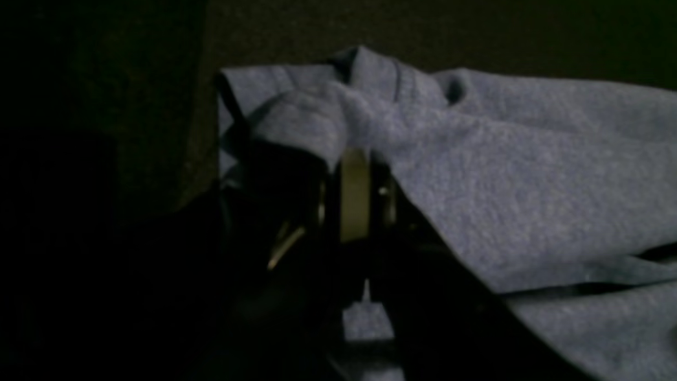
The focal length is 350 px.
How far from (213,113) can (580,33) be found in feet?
0.690

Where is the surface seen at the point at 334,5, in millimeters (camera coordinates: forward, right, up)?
(152, -2, 79)

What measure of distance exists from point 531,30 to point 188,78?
17.6 cm

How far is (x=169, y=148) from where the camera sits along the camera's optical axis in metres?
0.121

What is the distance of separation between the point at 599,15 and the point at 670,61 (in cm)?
6.9

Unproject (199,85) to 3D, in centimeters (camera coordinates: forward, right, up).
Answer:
(12.8, -5.0, 3.8)

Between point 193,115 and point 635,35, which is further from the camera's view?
point 635,35

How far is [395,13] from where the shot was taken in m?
0.161

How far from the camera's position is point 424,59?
0.162 metres

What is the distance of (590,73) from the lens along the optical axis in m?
0.198

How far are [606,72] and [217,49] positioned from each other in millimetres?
216

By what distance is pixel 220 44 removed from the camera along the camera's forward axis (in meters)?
0.133

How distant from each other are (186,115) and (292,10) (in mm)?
61

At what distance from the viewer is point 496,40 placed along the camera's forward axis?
0.587 ft

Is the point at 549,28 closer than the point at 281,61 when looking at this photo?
No

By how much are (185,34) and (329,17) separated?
0.188 feet

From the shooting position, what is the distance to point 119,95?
4.68 inches

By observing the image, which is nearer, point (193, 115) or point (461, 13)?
point (193, 115)

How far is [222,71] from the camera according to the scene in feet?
0.419

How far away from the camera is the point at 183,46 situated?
0.423 ft

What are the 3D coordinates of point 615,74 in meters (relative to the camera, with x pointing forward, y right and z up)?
(0.206, 0.165, 0.069)
